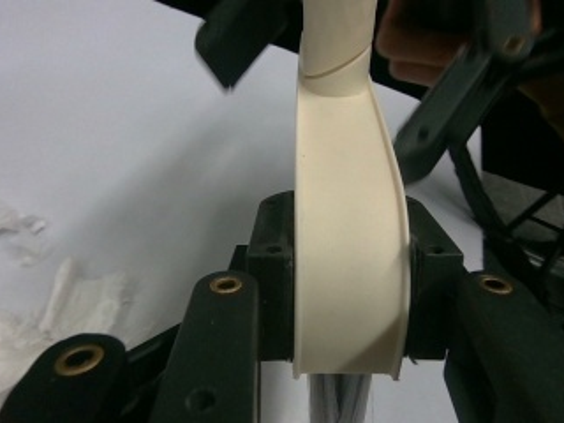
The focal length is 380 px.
The estimated depth of the cream block at (349, 238) from the camera is 8.1 cm.
The depth at pixel (245, 219) is 25.2 cm.
Measured from the camera, the closer of pixel (319, 127) and pixel (439, 251) is pixel (439, 251).
In camera coordinates, pixel (492, 376) has a depth of 5.4 cm.
Comparing pixel (300, 323) with pixel (69, 198), the object at greater depth is pixel (69, 198).
